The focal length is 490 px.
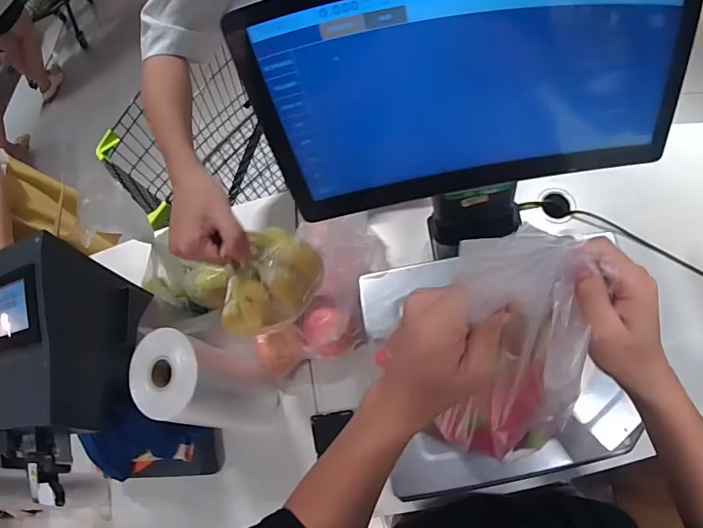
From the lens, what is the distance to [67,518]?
72.2cm

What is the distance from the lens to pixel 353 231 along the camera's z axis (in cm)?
66.1

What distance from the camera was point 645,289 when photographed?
27.4 cm

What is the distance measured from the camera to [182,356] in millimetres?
565

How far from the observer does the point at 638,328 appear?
0.277 meters

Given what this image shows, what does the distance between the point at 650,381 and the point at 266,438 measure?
61.6cm

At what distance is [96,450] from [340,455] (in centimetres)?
54.9

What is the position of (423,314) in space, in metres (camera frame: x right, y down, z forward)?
(0.044, 0.031, 0.296)

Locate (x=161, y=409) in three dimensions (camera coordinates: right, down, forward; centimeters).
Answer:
(-24.2, 16.5, 54.7)

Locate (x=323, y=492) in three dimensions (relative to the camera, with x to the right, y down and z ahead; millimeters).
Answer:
(-30, 175, 354)

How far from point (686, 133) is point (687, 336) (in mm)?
432

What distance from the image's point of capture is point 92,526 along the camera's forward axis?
2.328ft

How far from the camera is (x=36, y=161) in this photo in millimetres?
1572

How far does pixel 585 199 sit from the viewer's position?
76.4 centimetres

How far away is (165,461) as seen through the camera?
27.36 inches
